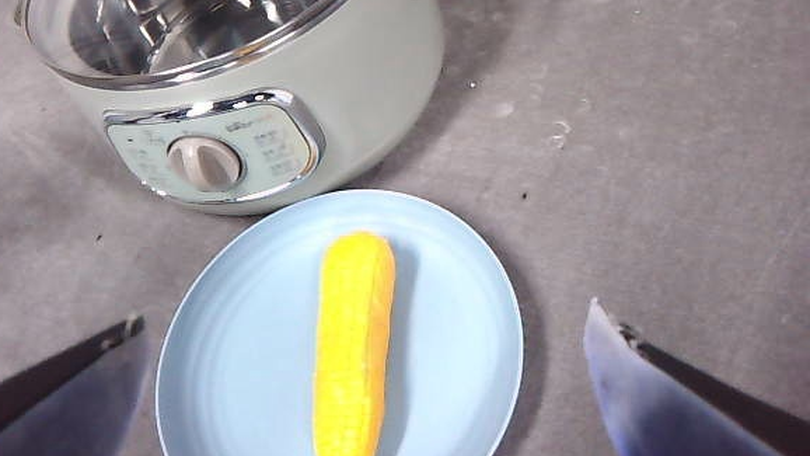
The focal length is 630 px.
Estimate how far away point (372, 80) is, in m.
0.358
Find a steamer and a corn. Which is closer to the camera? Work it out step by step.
Steamer: pixel (376, 59), depth ≈ 35.2 cm
Corn: pixel (352, 354), depth ≈ 31.4 cm
Comparison: 31.4 < 35.2
Closer to the camera: corn
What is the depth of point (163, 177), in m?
0.375
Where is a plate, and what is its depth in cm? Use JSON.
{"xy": [458, 340], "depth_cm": 33.7}
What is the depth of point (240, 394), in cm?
35.1
